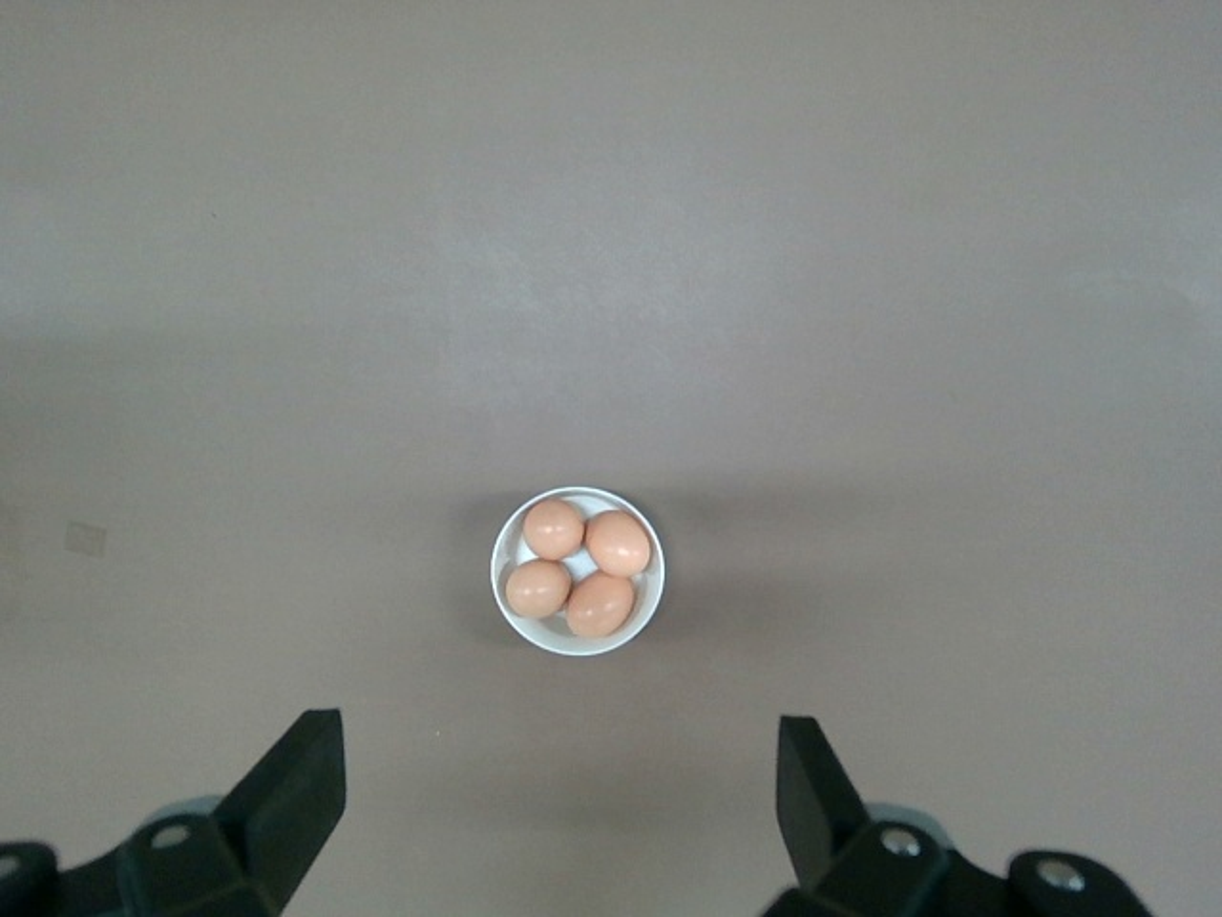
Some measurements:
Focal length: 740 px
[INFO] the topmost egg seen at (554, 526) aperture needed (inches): 1.6
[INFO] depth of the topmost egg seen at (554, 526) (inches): 19.7
